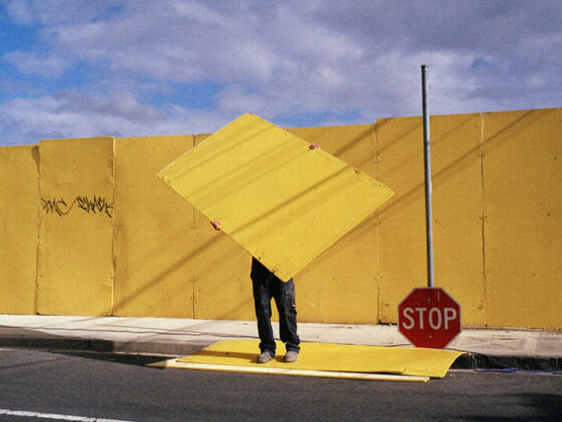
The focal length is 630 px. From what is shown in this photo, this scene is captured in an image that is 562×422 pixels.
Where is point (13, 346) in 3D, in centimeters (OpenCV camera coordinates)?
(-341, 173, 798)

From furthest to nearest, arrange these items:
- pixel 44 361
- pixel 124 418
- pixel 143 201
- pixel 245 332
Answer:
pixel 143 201 → pixel 245 332 → pixel 44 361 → pixel 124 418

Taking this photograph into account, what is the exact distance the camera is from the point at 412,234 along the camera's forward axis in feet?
27.8

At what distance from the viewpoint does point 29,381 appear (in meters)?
5.77

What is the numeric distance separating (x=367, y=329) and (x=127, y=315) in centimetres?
376

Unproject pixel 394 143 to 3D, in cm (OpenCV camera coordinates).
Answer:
(153, -91, 858)

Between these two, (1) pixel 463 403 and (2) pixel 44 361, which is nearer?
(1) pixel 463 403

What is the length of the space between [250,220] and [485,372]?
8.65 ft

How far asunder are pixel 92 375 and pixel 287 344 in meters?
1.90

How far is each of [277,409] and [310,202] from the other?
1.95 m

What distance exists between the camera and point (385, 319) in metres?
8.55

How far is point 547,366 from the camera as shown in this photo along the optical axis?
6134 millimetres

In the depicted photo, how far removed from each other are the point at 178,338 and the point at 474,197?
4.17 m

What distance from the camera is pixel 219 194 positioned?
19.3 feet

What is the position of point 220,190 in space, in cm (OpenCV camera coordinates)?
(-56, -19, 589)

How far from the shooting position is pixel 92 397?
5.09 m

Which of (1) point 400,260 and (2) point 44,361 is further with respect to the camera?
(1) point 400,260

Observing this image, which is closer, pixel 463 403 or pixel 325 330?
pixel 463 403

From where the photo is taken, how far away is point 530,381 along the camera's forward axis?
220 inches

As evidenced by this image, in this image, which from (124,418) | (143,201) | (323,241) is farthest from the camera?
(143,201)

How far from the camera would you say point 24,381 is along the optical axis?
5.77 m

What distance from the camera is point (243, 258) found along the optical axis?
9.10 metres

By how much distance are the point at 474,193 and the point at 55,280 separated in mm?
6473
